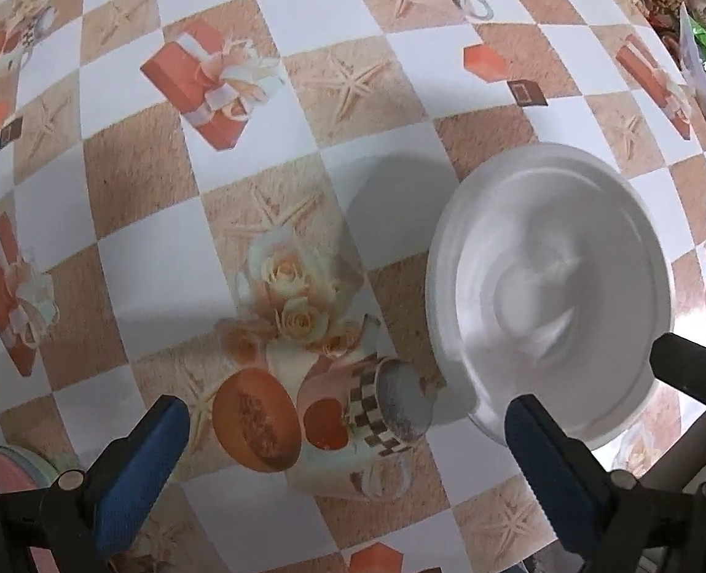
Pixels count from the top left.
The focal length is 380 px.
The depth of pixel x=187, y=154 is 23.3 centimeters.
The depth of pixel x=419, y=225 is 24.3 centimeters.
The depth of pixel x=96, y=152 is 22.5 centimeters.
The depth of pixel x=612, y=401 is 19.0 centimeters.
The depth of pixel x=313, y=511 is 22.4 centimeters.
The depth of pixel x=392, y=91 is 24.9 centimeters.
